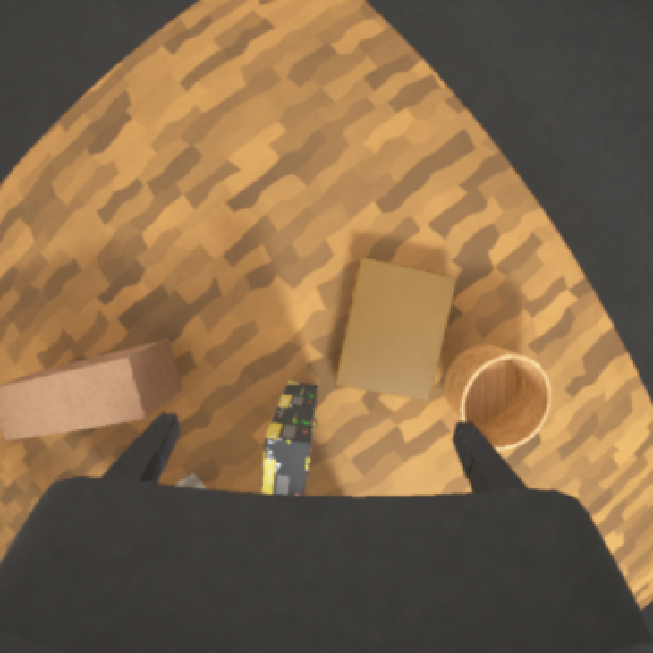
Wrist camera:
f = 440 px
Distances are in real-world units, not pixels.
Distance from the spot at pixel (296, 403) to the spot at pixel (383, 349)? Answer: 78 millimetres
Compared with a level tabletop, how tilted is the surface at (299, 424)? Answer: 90 degrees
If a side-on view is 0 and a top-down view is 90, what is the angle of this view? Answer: 83 degrees
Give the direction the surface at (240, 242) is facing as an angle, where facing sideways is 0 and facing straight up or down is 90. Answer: 90 degrees
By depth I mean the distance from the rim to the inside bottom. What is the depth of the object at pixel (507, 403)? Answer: 54 millimetres
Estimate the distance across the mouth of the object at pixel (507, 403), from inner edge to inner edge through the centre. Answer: 66 millimetres
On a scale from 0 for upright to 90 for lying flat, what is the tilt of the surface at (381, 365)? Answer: 90 degrees
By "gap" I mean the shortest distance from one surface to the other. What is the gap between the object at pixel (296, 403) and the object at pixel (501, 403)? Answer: 100 millimetres
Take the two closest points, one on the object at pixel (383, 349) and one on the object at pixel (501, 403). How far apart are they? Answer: 13 millimetres
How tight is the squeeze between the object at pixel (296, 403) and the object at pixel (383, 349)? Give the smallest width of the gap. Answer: 14 millimetres
